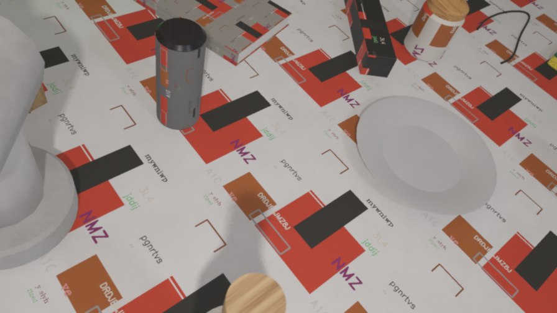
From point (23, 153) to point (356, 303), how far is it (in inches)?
13.72

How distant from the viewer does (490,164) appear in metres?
0.613

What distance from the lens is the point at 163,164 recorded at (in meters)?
0.528

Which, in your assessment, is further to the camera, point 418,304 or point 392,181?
point 392,181

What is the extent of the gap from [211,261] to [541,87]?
64.9 cm

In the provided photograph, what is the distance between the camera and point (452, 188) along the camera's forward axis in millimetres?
591

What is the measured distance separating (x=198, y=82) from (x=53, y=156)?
17.2cm

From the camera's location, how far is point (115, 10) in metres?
0.671

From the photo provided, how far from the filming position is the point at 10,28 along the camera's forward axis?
1.094 ft

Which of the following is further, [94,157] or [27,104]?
[94,157]

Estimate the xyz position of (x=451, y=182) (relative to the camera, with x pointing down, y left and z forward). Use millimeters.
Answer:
(35, -230, 597)

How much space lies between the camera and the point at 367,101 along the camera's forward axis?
66.5 cm

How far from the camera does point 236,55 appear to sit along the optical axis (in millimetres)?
638

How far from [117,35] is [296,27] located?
10.99 inches

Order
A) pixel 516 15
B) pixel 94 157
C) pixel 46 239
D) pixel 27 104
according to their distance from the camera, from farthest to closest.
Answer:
1. pixel 516 15
2. pixel 94 157
3. pixel 46 239
4. pixel 27 104

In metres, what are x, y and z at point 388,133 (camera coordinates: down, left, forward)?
(-0.033, -0.153, 0.629)

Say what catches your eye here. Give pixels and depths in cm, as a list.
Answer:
- jar (435, 28): 69.7 cm
- can (179, 72): 48.2 cm
- plate (426, 156): 61.7 cm

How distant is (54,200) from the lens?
0.437m
